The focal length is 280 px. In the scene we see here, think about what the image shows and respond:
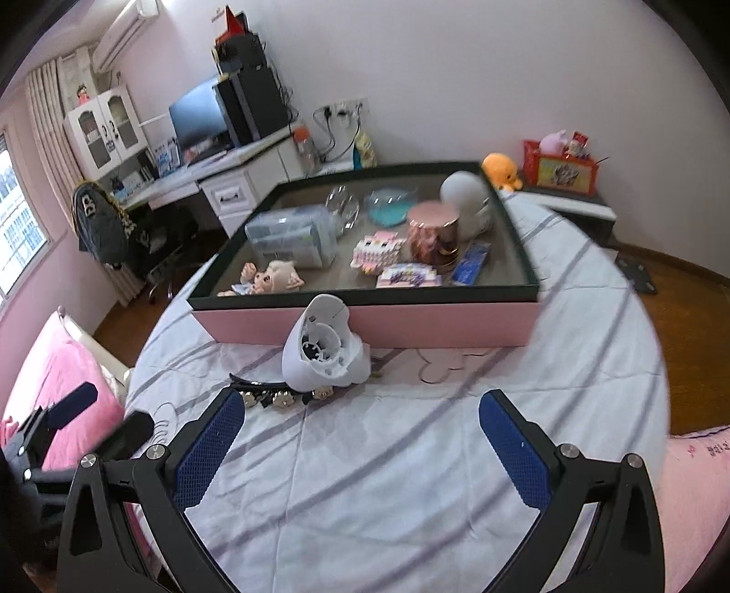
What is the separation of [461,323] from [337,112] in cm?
139.7

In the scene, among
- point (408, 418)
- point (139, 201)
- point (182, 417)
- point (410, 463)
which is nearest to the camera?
point (410, 463)

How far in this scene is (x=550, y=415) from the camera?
14.2cm

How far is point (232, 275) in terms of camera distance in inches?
10.91

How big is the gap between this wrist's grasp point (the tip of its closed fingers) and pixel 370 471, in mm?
63

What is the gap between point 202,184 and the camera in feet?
3.419

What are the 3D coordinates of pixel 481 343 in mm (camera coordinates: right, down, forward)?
(87, 22, 188)

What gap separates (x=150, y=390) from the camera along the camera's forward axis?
0.731ft

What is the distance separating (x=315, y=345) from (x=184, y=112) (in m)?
1.852

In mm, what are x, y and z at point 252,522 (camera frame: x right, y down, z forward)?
(-69, 134, 134)

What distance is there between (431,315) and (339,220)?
0.628 feet

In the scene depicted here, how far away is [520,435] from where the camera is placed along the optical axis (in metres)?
0.072

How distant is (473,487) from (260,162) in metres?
1.265

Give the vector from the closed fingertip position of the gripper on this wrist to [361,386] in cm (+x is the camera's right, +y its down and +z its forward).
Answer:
(0.0, 1.5, 6.5)

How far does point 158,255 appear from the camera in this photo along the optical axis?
1418mm

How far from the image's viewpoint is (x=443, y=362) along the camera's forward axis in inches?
7.57

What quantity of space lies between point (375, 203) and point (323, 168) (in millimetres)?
1201

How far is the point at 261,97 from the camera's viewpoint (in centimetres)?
95.4

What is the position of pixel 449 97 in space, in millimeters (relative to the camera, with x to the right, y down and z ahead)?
(401, -961, 939)

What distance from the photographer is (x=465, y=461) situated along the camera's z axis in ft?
0.465

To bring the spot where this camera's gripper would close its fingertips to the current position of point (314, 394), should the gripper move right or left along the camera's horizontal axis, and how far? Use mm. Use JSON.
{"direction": "left", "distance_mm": 33}

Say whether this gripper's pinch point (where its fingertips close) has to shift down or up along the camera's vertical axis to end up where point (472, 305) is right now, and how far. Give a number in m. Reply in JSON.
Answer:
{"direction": "up", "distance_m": 0.041}

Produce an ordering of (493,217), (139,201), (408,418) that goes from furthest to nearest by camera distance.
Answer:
(139,201) → (493,217) → (408,418)

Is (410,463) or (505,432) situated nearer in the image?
(505,432)

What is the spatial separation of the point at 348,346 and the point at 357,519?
0.109 meters

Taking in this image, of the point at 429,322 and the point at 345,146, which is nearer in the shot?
the point at 429,322
